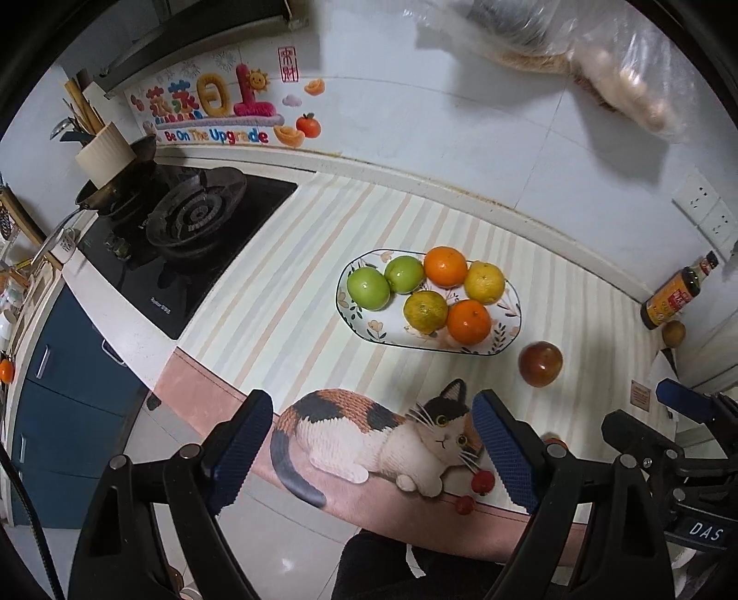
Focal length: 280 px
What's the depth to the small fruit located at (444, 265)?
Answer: ~37.4 centimeters
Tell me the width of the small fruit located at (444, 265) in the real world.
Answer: ~6.3 centimeters
